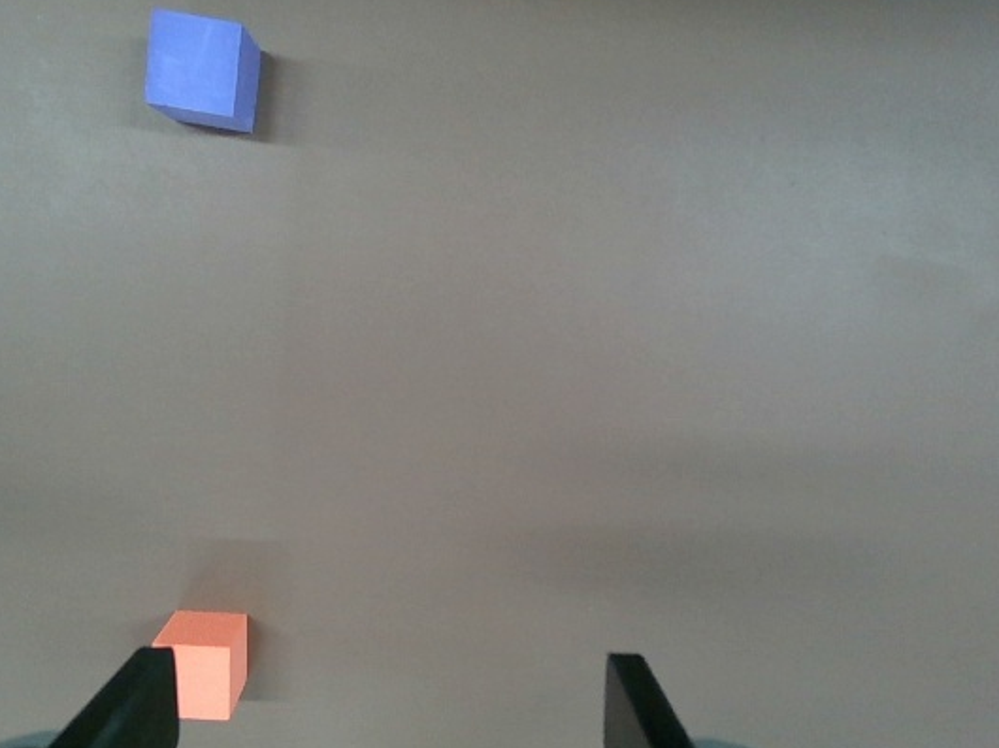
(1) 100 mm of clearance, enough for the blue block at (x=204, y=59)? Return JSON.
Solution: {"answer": true}
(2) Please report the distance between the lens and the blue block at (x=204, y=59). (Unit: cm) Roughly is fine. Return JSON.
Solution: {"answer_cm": 49}
